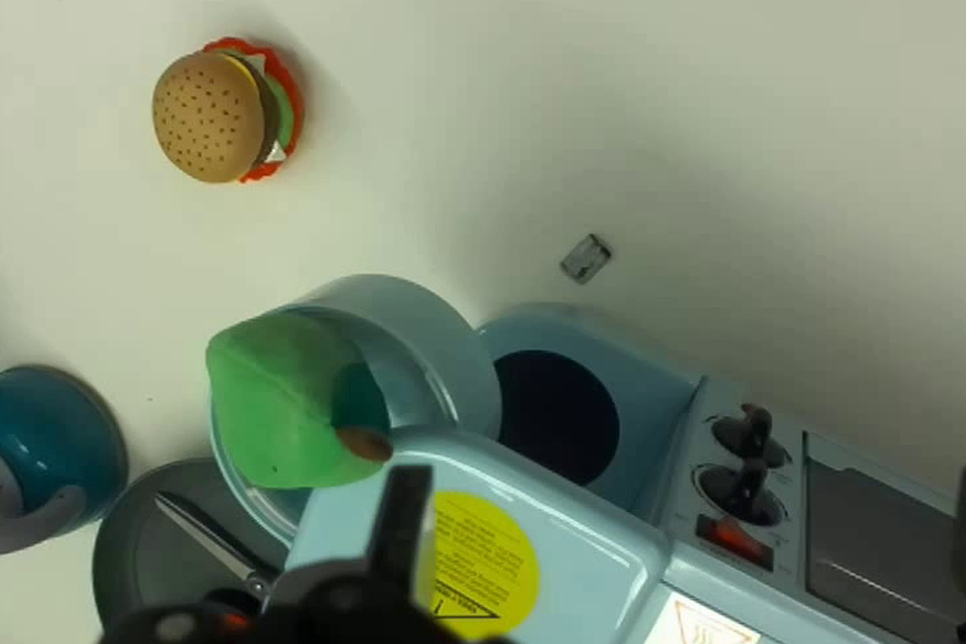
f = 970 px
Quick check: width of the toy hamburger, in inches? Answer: ~3.2 in
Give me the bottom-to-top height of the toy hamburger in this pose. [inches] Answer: ~2.4 in
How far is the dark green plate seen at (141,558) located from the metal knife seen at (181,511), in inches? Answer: ~2.6 in
